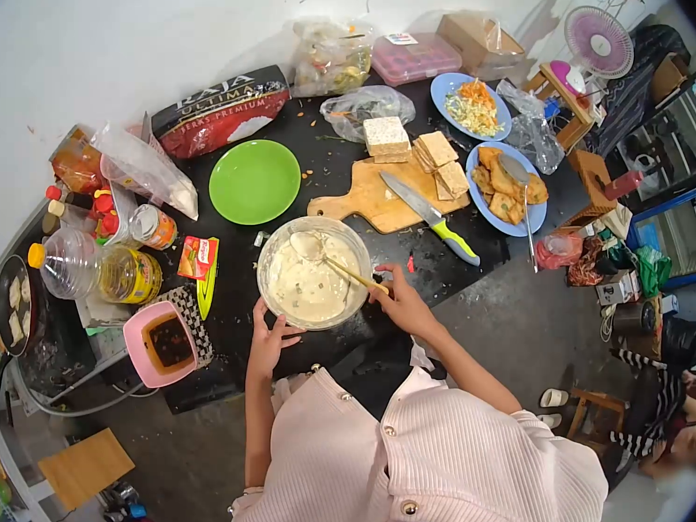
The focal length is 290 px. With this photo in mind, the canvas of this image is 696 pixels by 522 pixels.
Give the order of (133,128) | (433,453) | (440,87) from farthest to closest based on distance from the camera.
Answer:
1. (440,87)
2. (133,128)
3. (433,453)

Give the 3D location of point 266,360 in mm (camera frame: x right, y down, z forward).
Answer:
(-116, 145, 389)

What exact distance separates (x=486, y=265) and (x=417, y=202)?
0.200 m

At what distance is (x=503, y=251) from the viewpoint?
1.839 ft

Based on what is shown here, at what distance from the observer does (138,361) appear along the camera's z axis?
1.321 ft

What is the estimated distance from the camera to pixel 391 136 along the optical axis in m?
0.491

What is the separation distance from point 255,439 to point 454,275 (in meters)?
0.460

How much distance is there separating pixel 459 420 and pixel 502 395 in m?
0.177

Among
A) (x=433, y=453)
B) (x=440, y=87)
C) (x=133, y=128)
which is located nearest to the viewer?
(x=433, y=453)

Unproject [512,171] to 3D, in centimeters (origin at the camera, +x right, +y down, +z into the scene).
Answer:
(36.6, -19.6, 53.7)

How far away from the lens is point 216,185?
0.490 metres

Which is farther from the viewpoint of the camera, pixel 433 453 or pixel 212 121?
pixel 212 121

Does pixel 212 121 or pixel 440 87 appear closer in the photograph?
pixel 212 121

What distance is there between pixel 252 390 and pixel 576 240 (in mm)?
1893

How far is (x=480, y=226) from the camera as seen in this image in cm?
56.2

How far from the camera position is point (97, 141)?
0.854 feet

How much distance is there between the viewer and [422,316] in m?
0.393

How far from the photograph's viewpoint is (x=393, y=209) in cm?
53.4

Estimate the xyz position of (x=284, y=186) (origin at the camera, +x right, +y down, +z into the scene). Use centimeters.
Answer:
(-11.3, -13.6, 50.3)

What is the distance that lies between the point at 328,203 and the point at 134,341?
460 mm

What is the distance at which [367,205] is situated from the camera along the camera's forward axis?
53.4 centimetres

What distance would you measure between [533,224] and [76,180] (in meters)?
1.030
